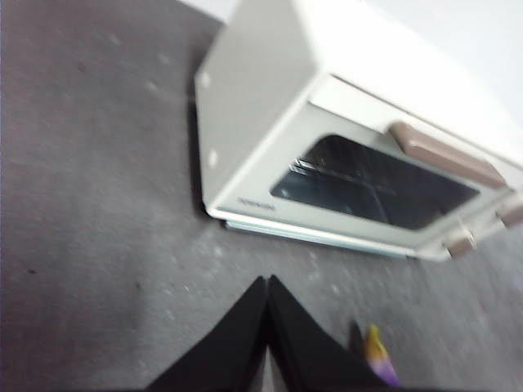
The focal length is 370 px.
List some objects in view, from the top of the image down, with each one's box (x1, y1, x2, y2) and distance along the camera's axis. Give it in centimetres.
white toaster oven: [195, 0, 523, 261], 27.7 cm
yellow and purple object: [364, 325, 400, 386], 36.2 cm

